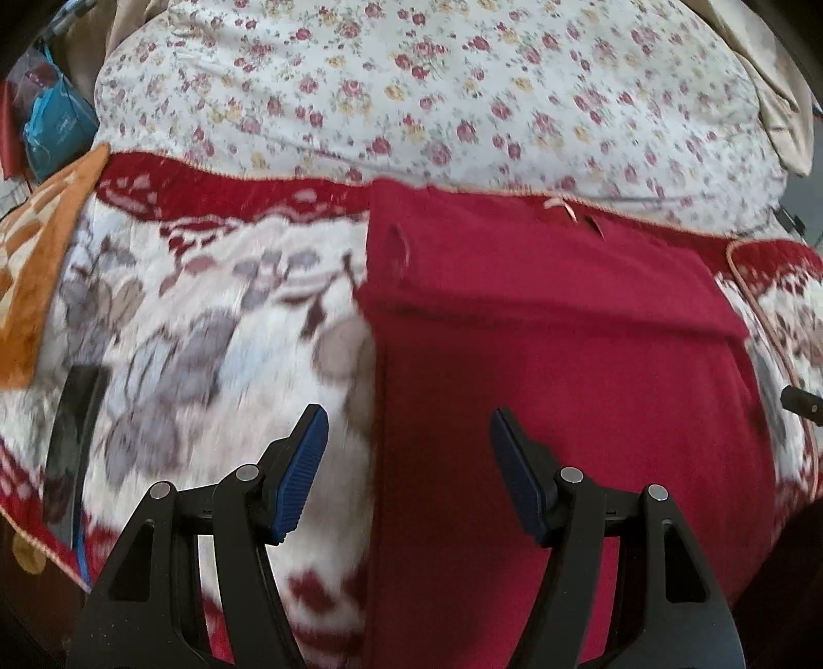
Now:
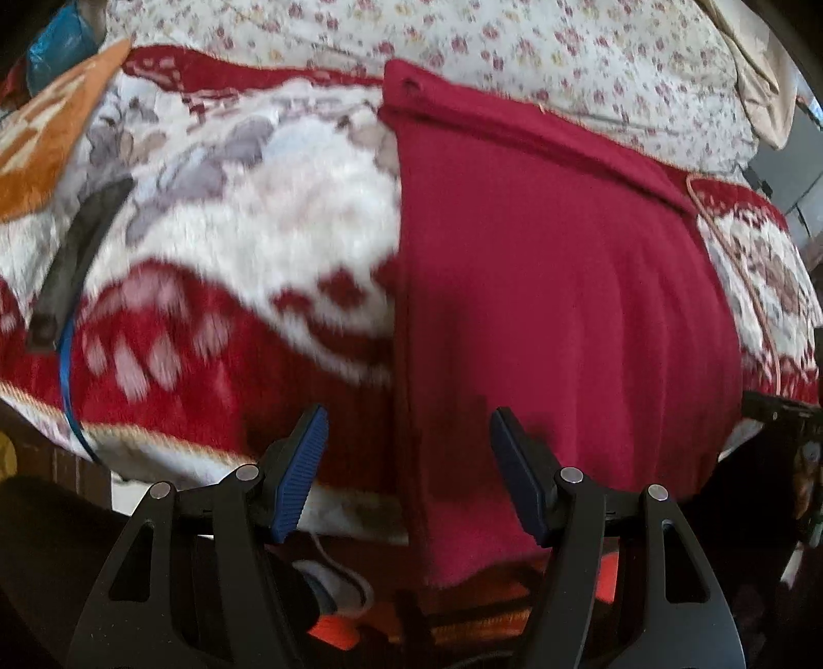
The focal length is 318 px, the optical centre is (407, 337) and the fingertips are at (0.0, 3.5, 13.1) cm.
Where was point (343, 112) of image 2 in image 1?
[317, 287]
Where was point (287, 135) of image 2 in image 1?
[247, 340]
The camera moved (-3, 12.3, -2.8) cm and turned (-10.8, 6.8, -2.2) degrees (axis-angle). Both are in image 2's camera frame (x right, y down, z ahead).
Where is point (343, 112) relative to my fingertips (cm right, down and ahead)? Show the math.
Match in image 1: (317, 287)
Lens distortion: too large to triangulate
Estimated depth: about 22.8 cm
Right of the camera: about -5.7 cm
Down from the camera: about -20.1 cm
From the fingertips = (right, down, depth) - fingertips = (-5.7, -20.1, 22.8) - (0.0, 3.5, 13.1) = (-5.7, -23.6, 9.7) cm
Between the fingers? no
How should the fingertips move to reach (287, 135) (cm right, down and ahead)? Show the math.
Match in image 1: (247, 340)
Lens distortion: too large to triangulate
Estimated depth: about 20.0 cm
Right of the camera: about -9.5 cm
Down from the camera: about -15.9 cm
From the fingertips = (right, down, depth) - fingertips = (-9.5, -15.9, 20.0) - (0.0, 3.5, 13.1) = (-9.5, -19.4, 6.9) cm
Between the fingers? no
